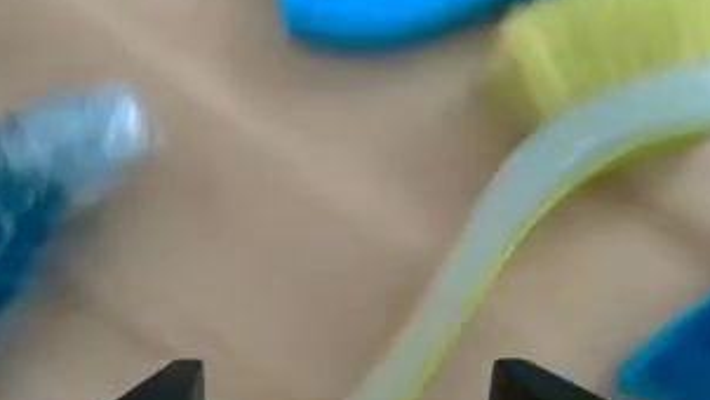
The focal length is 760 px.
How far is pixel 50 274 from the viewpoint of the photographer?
8.10 inches

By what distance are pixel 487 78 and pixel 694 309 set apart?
83 millimetres

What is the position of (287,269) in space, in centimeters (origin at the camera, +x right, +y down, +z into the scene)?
(-1.9, 1.9, 20.7)

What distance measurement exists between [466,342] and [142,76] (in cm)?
12.2

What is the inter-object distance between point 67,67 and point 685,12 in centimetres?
17.1

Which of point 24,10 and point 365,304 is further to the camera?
point 24,10

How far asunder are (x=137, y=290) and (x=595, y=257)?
0.123 meters

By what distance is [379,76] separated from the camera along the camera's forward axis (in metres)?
0.227

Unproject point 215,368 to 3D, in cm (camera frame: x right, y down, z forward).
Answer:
(-3.7, 4.5, 19.7)

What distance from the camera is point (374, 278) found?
20.6 centimetres

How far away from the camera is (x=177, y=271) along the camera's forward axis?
0.206m

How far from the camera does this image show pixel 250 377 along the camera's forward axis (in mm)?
196

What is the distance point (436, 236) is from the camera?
0.689ft

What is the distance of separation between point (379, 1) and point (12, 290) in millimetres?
126

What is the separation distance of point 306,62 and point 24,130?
0.275 feet

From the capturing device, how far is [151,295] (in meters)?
0.204

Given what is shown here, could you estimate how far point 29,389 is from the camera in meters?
0.195

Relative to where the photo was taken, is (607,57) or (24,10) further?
(24,10)

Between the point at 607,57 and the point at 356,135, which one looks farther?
the point at 356,135

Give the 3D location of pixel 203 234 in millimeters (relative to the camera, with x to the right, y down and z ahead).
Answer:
(-43, 10, 210)

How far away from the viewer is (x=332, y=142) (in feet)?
0.721
